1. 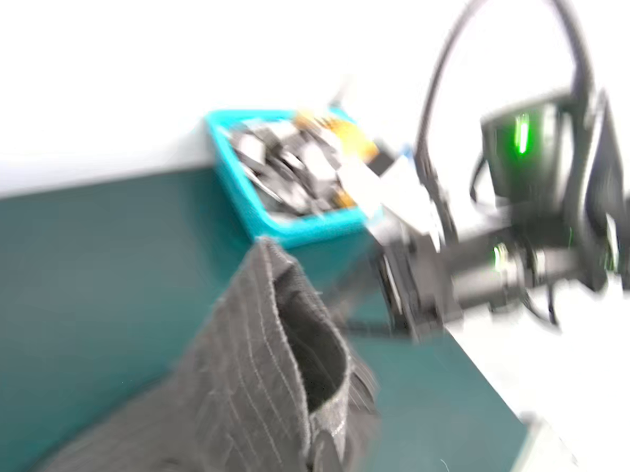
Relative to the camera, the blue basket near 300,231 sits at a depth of fifty-six centimetres.
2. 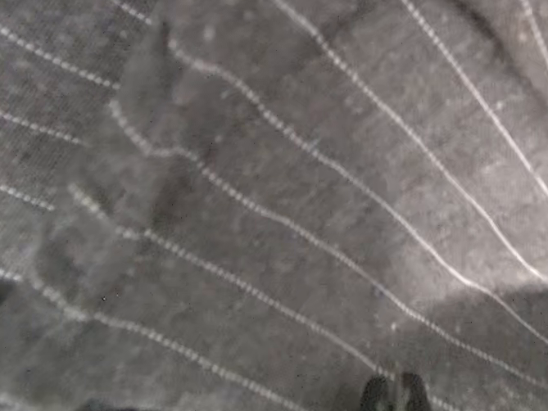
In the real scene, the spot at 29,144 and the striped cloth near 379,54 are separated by five centimetres, point to point.
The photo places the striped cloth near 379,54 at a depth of eight centimetres.
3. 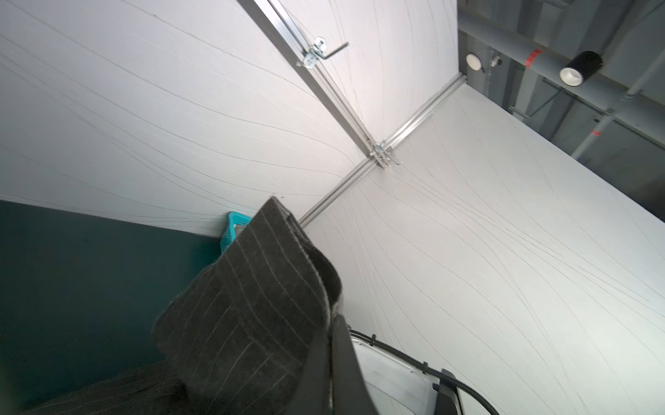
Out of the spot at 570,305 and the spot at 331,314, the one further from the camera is the spot at 570,305.
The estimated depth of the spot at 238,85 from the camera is forty-six centimetres.
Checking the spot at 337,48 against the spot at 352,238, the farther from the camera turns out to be the spot at 352,238.
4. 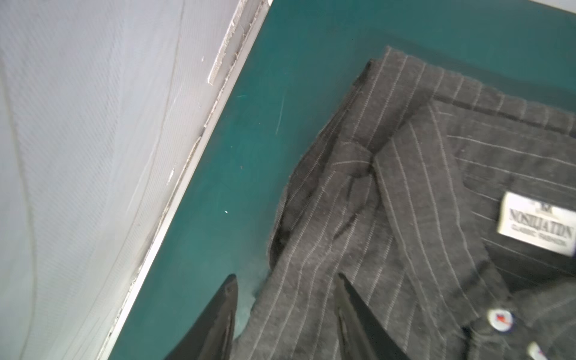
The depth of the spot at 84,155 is eleven centimetres.
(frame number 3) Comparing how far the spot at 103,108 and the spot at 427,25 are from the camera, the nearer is the spot at 103,108.
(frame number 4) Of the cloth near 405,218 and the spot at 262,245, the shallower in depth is the cloth near 405,218.
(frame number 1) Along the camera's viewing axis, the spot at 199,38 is fifty-one centimetres out.
